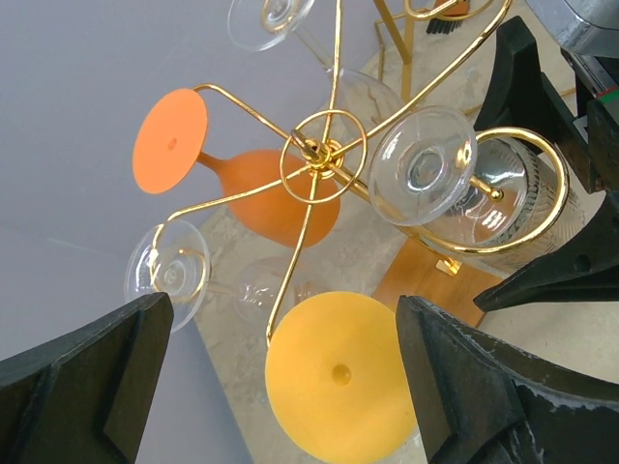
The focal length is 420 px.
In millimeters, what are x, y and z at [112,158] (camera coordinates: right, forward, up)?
(-270, 566, 102)

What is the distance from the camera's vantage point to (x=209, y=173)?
0.666 metres

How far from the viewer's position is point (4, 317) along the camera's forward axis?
0.464 meters

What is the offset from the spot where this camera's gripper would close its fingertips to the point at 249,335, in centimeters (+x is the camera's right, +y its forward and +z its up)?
(-8.1, 47.5, -13.0)

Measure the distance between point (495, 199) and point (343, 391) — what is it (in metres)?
0.114

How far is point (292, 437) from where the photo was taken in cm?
19.1

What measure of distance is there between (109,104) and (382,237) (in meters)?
0.386

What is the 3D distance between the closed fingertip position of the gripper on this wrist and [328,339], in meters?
0.057

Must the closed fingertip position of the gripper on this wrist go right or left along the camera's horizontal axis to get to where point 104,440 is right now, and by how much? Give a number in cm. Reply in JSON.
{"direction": "left", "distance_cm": 3.9}

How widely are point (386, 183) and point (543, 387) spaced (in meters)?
0.140

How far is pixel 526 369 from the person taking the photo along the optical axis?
80mm

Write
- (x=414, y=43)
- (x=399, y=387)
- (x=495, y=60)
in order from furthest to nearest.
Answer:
1. (x=414, y=43)
2. (x=495, y=60)
3. (x=399, y=387)

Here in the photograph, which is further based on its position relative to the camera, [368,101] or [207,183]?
[207,183]

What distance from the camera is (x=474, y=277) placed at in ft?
1.532

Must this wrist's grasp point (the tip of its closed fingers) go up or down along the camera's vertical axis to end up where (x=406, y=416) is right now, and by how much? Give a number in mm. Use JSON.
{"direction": "down", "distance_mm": 52}

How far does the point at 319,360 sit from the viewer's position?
0.642 feet

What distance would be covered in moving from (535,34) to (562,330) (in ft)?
1.197

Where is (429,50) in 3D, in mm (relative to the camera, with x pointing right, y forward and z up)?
(172, 597, 259)

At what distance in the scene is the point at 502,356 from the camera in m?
0.088

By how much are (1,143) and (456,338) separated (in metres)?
0.566

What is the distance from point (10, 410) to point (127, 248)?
26.94 inches

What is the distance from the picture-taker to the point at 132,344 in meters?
0.112

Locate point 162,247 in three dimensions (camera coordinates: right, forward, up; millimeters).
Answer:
(-92, 258, -10)

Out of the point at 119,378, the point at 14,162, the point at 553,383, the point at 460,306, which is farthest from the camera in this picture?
the point at 14,162

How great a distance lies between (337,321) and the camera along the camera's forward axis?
0.195 m

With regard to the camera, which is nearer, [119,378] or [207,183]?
[119,378]

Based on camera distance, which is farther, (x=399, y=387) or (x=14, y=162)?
(x=14, y=162)
